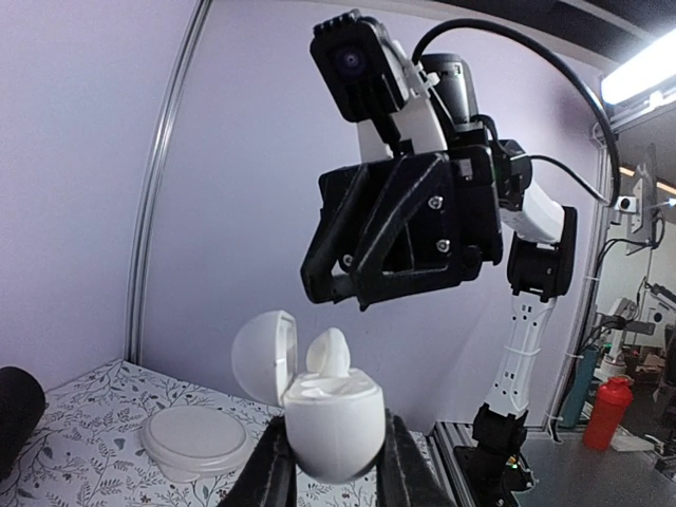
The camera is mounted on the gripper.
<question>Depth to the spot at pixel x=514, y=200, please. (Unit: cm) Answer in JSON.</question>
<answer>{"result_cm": 29.8}</answer>
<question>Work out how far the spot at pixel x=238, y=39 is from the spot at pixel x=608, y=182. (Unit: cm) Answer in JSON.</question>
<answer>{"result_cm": 94.1}</answer>
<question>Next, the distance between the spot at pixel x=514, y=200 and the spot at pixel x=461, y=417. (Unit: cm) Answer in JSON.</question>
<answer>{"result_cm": 62.9}</answer>
